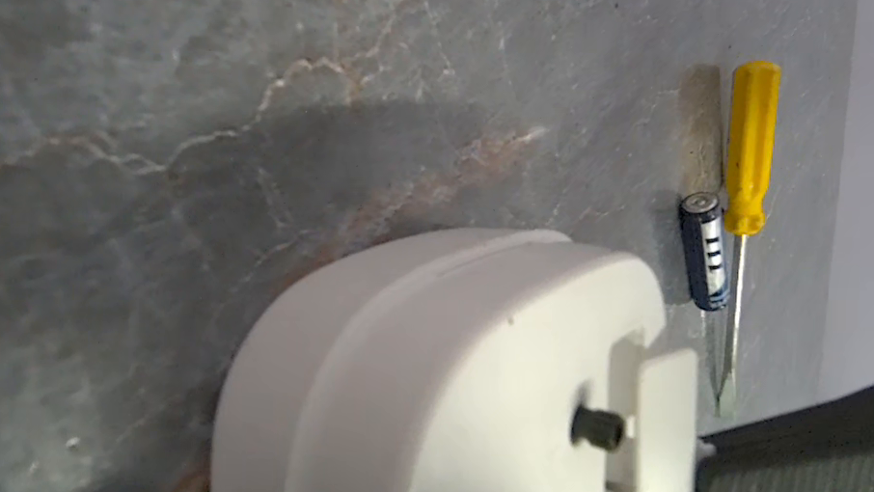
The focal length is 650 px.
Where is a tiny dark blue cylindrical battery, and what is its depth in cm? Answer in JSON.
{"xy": [703, 215], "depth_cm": 24.0}
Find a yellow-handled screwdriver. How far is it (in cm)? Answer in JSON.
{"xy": [754, 82], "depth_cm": 25.8}
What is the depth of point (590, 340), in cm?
10.2
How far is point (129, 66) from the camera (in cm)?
8.4
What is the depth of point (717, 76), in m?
0.262
